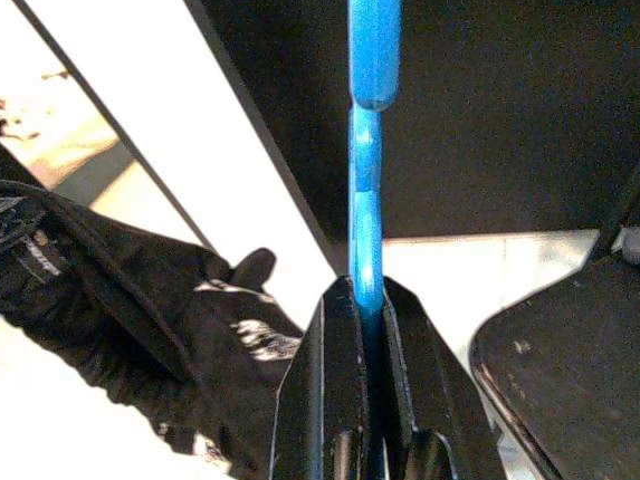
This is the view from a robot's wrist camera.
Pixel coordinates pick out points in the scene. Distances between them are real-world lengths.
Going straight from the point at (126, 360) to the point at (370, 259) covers 29.9cm.
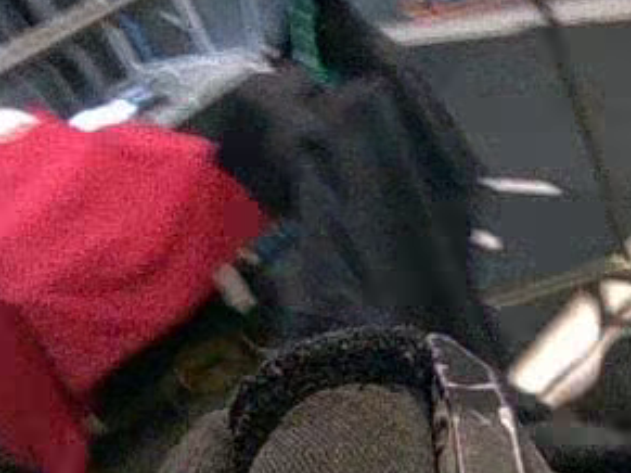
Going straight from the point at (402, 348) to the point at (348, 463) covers 2.0cm.
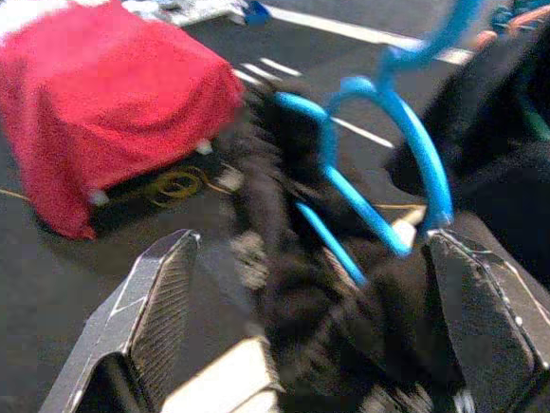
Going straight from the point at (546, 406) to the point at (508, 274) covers 2.4cm.
